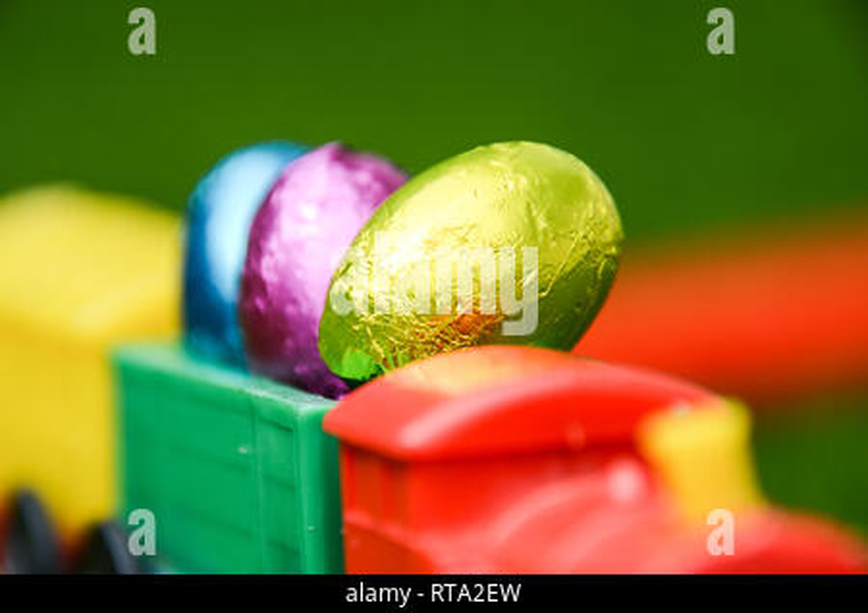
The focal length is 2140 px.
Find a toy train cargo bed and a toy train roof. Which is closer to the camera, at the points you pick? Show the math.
Toy train cargo bed: at (228, 465), depth ≈ 28.2 cm
Toy train roof: at (502, 405), depth ≈ 23.8 cm
Depths: 23.8 < 28.2
Closer to the camera: toy train roof
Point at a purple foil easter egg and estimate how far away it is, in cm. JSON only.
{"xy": [305, 259], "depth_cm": 27.7}
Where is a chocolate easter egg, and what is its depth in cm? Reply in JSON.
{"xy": [475, 263], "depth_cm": 25.8}
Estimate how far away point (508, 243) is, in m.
0.258
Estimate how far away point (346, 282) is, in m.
0.264
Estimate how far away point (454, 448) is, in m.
0.237
